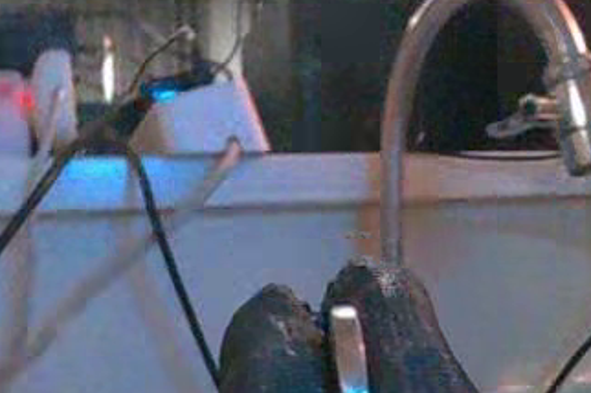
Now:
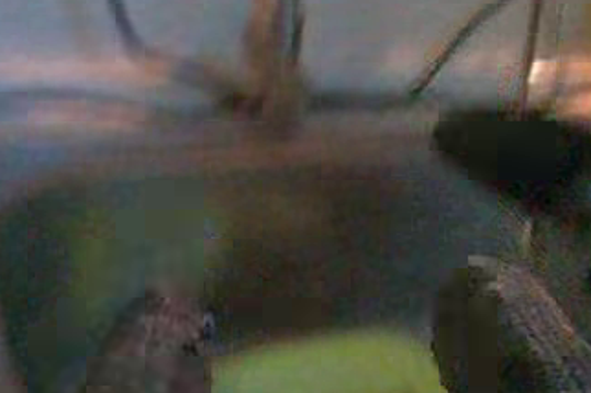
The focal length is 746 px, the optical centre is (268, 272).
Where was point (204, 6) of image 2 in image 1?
hidden
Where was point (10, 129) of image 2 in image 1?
out of view
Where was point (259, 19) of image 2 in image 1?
hidden
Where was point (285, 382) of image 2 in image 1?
out of view
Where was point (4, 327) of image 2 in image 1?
out of view
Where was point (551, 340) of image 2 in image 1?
on the gripper
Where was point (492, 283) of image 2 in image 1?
on the gripper
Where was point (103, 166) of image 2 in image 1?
out of view
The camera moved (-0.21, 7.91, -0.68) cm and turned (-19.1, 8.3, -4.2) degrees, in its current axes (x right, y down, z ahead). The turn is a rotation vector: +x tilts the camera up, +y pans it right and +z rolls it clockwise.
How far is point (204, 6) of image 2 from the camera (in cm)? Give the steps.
In image 1: hidden, so can't triangulate
Depth ≈ 54.1 cm
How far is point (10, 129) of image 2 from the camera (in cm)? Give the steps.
In image 1: out of view, so can't triangulate
Depth ≈ 49.9 cm
